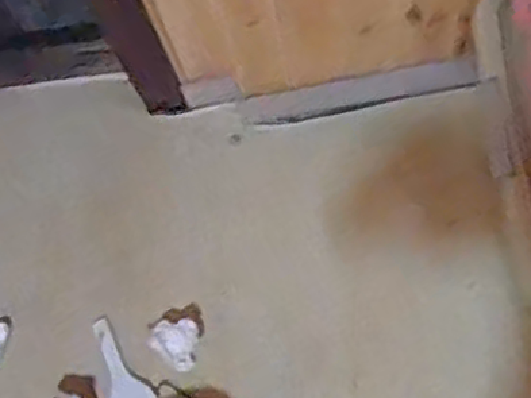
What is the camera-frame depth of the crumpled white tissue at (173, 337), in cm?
128.5
